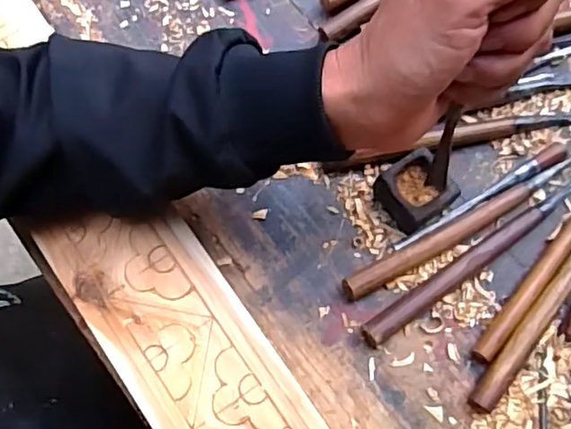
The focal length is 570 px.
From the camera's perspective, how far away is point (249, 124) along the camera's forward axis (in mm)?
322

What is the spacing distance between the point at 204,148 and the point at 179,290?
0.120 meters

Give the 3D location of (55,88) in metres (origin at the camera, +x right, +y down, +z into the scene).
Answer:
(-0.132, -0.071, 0.334)

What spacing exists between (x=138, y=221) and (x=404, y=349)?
216 millimetres

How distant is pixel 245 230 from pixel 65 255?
135 millimetres

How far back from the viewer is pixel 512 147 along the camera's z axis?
464 mm

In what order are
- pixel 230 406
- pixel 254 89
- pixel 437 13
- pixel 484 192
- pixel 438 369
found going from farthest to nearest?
pixel 484 192
pixel 438 369
pixel 230 406
pixel 254 89
pixel 437 13

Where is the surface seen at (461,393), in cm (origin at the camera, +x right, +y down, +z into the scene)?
(12.6, 12.9, 40.3)

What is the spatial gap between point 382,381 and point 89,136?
25.7cm

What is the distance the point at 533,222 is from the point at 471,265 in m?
0.060

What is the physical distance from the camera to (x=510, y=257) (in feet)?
1.436

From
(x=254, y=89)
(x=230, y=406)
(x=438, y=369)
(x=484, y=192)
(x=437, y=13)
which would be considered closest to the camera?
(x=437, y=13)

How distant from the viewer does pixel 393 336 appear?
416 mm

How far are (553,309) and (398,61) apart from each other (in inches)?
9.37

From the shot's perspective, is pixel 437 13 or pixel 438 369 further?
pixel 438 369

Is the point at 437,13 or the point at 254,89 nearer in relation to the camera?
the point at 437,13

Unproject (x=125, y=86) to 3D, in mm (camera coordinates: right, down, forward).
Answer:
(-89, -70, 326)

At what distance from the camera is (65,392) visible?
0.509 metres

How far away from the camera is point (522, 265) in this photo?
1.432 ft

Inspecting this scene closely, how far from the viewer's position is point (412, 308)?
1.330ft

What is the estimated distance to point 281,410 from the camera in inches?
14.61

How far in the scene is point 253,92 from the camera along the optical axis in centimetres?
31.4

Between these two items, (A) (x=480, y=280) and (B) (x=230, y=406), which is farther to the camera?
(A) (x=480, y=280)
